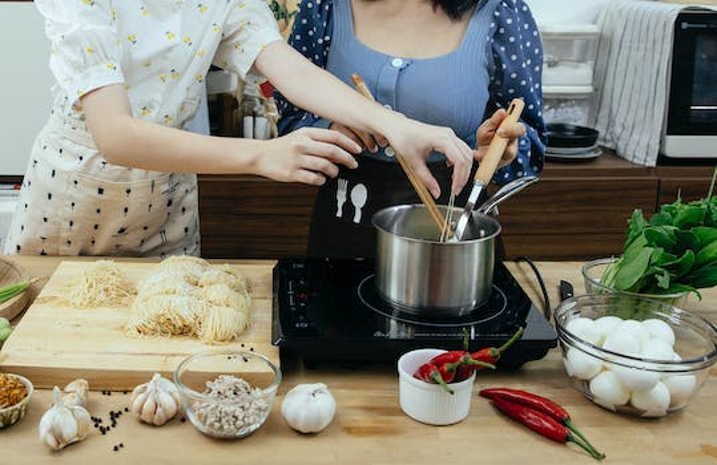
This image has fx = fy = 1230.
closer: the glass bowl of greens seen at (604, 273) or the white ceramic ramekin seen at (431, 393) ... The white ceramic ramekin.
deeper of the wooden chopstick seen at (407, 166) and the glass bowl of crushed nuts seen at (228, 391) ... The wooden chopstick.
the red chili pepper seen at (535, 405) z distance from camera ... 5 ft.
